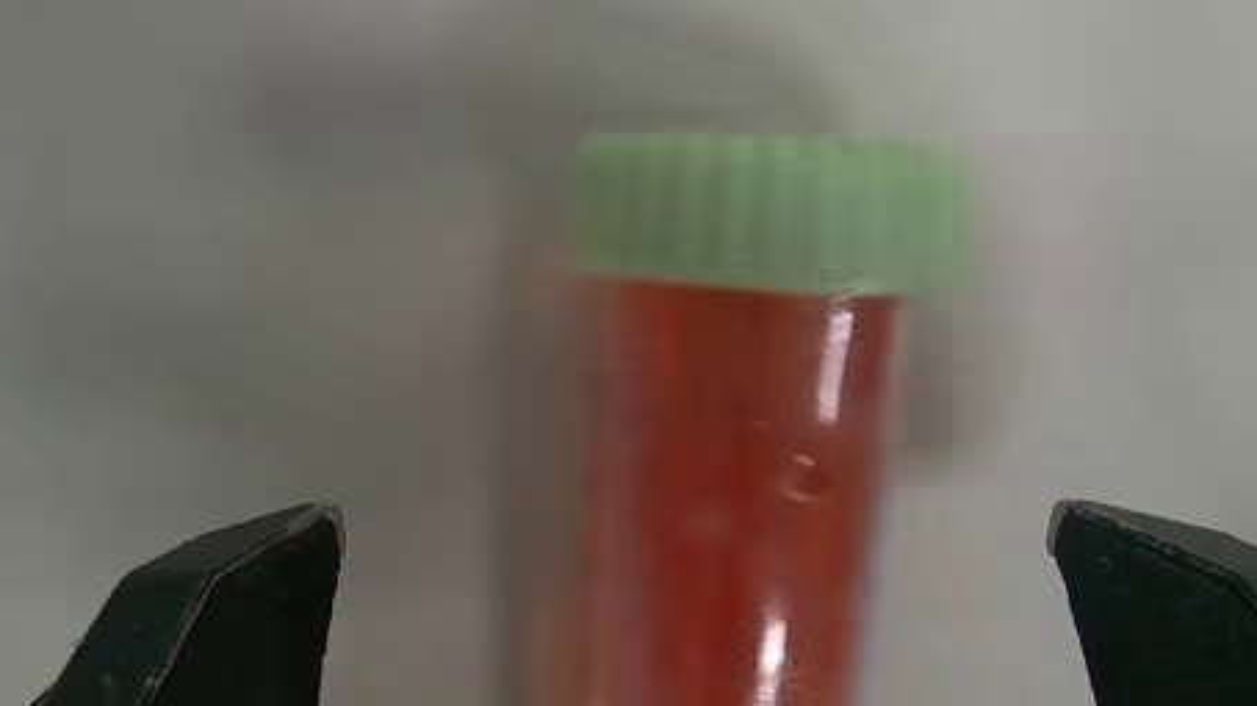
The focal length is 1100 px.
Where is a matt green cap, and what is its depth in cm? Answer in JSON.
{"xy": [793, 214], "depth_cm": 9.0}
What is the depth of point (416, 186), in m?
0.111
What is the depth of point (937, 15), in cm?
10.7
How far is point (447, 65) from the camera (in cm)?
10.8
